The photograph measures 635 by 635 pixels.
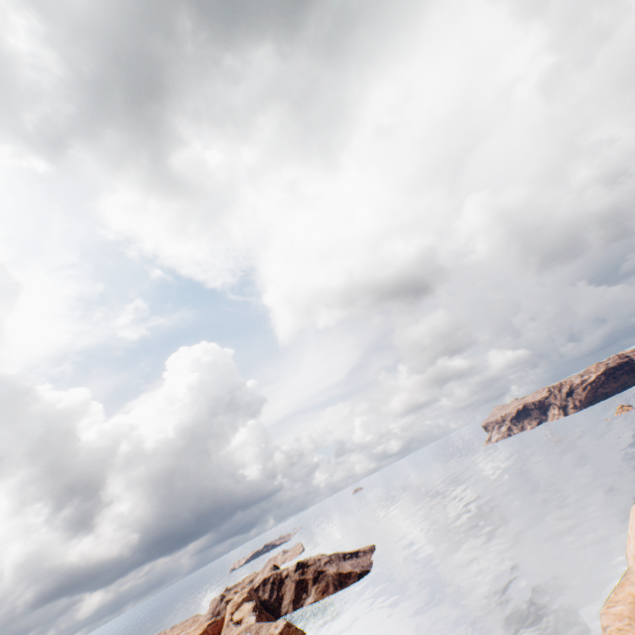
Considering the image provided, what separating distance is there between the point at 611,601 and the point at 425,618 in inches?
2376

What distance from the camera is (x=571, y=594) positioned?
43438mm

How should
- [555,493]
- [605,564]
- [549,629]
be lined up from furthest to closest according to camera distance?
1. [555,493]
2. [605,564]
3. [549,629]

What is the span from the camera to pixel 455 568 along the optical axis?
6669 cm

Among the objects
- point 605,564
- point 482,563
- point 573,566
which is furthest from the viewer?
point 482,563

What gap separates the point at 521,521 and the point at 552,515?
718cm

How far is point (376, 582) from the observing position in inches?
3137

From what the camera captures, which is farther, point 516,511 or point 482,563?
point 516,511

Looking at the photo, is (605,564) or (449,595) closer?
(605,564)

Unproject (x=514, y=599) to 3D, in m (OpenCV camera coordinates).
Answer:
(29.87, 42.81, 48.16)

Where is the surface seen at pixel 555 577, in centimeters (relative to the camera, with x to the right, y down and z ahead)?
(3611, 3958, 4825)

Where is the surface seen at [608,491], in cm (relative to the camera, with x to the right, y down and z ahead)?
(5990, 3582, 6531)

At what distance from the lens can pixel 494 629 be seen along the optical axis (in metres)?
44.3

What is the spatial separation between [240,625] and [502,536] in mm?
62346

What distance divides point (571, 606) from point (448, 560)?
115ft

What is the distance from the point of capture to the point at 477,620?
47781 millimetres

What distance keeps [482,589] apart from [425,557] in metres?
28.7

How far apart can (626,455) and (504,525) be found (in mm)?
35308

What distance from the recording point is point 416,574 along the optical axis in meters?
72.9

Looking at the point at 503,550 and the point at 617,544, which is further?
the point at 503,550

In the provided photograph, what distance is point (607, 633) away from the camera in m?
10.9

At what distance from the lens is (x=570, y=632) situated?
3775 cm

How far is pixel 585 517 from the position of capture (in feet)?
198
